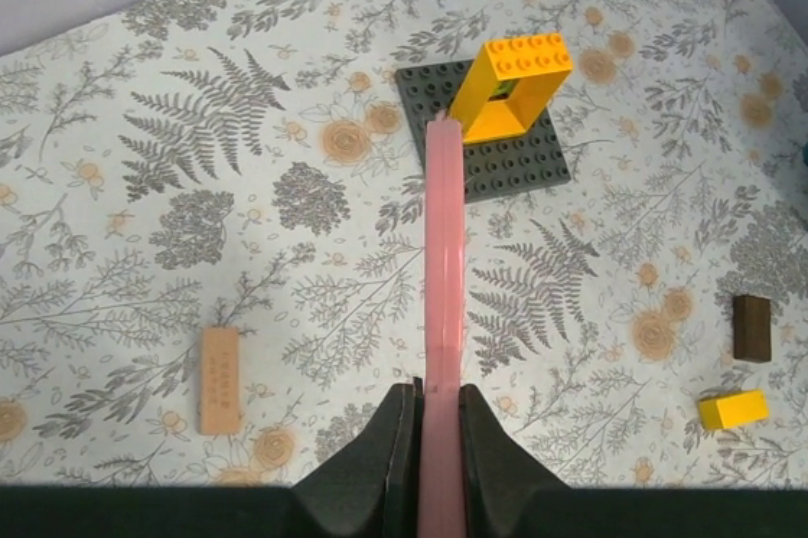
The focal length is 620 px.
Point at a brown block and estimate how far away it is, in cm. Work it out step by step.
Pixel: (753, 307)
Edges: (752, 296), (752, 361)
Size in the image = 361 - 296 = 65 px
Physical size ≈ 6.0 cm
Distance = focal length * physical size / size in the image = 620 * 6.0 / 65 = 57.2 cm
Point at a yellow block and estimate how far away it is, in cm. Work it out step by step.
Pixel: (740, 408)
Edges: (702, 417), (767, 403)
Size in the image = sqrt((767 - 702)^2 + (417 - 403)^2) = 66 px
Physical size ≈ 5.9 cm
Distance = focal length * physical size / size in the image = 620 * 5.9 / 66 = 55.4 cm
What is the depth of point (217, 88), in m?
0.49
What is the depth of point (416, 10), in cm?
55.8
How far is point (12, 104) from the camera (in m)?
0.45
